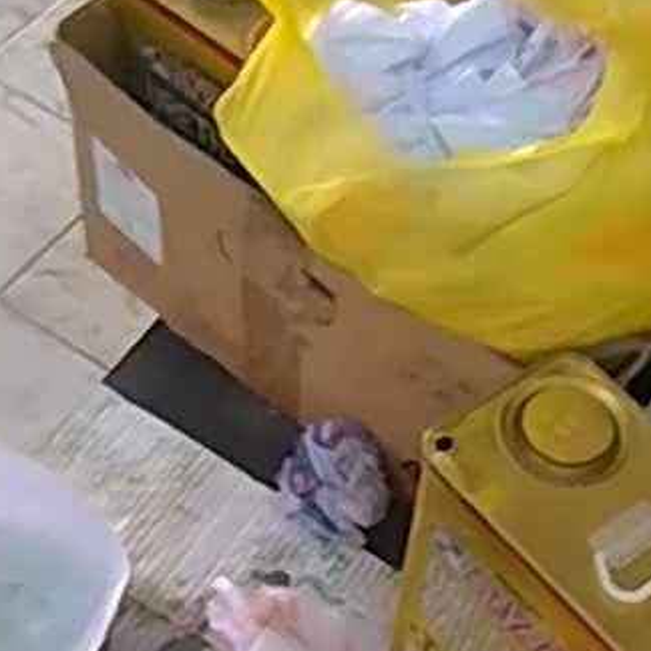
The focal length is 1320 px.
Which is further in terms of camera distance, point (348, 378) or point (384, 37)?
point (348, 378)

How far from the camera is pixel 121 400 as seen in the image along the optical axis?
0.866m

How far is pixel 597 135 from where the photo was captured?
0.561 m

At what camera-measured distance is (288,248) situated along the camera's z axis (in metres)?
0.743

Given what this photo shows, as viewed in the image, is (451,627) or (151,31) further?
(151,31)

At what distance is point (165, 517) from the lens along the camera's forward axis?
32.81 inches

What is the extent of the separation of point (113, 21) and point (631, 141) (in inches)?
13.36

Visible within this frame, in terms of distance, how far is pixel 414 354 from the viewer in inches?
28.11

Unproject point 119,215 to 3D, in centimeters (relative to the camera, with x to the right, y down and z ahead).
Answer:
(-13.2, -7.0, 86.2)

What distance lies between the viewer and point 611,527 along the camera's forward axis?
0.578 metres

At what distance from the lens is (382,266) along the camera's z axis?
2.110 ft

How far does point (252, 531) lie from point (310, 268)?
0.612 ft

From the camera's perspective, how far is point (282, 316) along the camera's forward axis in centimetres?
78.6

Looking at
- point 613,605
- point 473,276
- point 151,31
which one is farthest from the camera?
point 151,31

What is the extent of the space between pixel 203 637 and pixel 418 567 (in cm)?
19.4

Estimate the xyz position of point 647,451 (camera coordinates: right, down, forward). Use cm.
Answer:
(15.0, 5.8, 60.4)

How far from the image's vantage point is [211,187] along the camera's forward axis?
0.759 meters

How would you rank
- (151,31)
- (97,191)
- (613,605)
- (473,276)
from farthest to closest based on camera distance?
(97,191) → (151,31) → (473,276) → (613,605)

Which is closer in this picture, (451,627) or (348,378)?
(451,627)

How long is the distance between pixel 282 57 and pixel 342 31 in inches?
1.87

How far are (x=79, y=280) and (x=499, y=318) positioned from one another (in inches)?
47.74

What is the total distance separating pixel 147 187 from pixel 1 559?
0.841 ft

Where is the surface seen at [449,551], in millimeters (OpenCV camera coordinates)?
(59, 107, 619)
